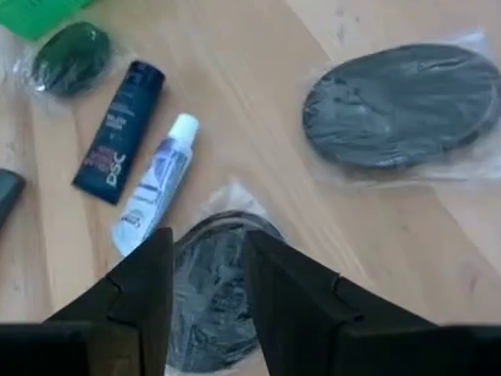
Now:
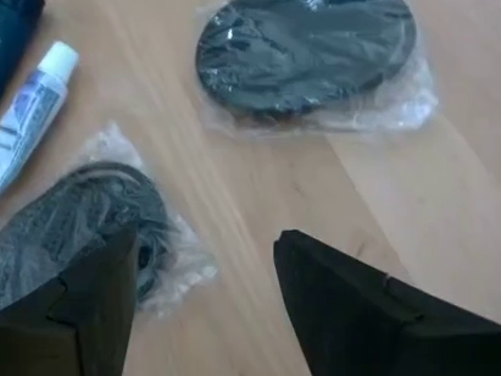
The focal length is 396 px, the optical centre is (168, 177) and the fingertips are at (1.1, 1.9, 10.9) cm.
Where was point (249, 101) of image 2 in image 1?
[355, 159]
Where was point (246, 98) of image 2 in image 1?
[353, 155]
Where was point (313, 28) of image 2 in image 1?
[408, 93]
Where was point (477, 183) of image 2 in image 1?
out of view
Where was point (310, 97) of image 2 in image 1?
[411, 153]
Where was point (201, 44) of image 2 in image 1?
[307, 110]
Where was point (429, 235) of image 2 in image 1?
out of view
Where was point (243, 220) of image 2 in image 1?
[357, 257]
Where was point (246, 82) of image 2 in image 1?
[351, 142]
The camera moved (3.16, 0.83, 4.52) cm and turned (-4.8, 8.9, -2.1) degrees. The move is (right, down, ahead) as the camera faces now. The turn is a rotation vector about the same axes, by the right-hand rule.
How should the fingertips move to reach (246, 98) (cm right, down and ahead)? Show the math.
In image 1: (353, 155)
Lens distortion: small
Without the rotation = (353, 155) rotated by (4.8, -8.9, 2.1) degrees = (285, 129)
Disparity in x = 285 - 246 = 39 px
Pixels from centre = 285 - 168 = 117 px
Depth = (focal length * move right - pixels from centre * move ahead) / disparity = (396 * 3.16 - 117 * 4.52) / 39 = (1251.36 - 528.84) / 39 = 722.52 / 39 = 18.5 cm
Right of the camera = (x - centre x) * depth / focal length = (246 - 168) * 18.5 / 396 = 3.6 cm
Down from the camera = (y - centre y) * depth / focal length = (98 - 177) * 18.5 / 396 = -3.7 cm
Offset = (right, down, depth) - fingertips = (3.6, -3.7, 18.5) - (1.1, 1.9, 10.9) = (2.5, -5.6, 7.6) cm
Is that point where the fingertips would close? no
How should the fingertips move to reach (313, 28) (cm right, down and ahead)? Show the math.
In image 1: (408, 93)
Lens distortion: small
Without the rotation = (408, 93) rotated by (4.8, -8.9, 2.1) degrees = (337, 73)
Disparity in y = 73 - 28 = 45 px
Pixels from centre = 73 - 177 = -104 px
Depth = (focal length * move down - pixels from centre * move ahead) / disparity = (396 * 0.83 - (-104) * 4.52) / 45 = (328.68 - (-470.08)) / 45 = 798.76 / 45 = 17.8 cm
Right of the camera = (x - centre x) * depth / focal length = (313 - 168) * 17.8 / 396 = 6.5 cm
Down from the camera = (y - centre y) * depth / focal length = (28 - 177) * 17.8 / 396 = -6.7 cm
Offset = (right, down, depth) - fingertips = (6.5, -6.7, 17.8) - (1.1, 1.9, 10.9) = (5.4, -8.6, 6.9) cm
Is that point where the fingertips would close? no
